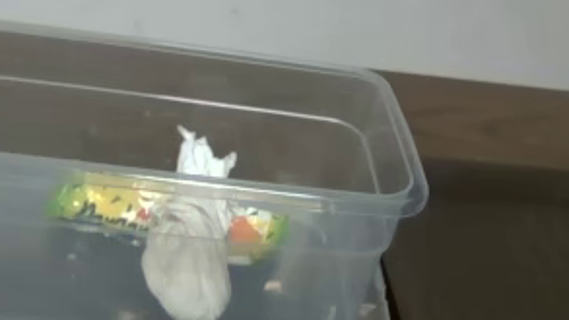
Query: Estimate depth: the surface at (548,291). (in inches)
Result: 14.8 in.
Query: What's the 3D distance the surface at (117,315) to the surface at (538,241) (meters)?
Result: 0.274 m.
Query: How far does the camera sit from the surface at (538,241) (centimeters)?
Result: 41.6 cm.
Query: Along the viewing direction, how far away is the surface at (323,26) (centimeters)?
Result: 60.5 cm.
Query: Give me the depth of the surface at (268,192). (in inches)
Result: 9.9 in.
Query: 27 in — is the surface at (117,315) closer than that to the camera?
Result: Yes.
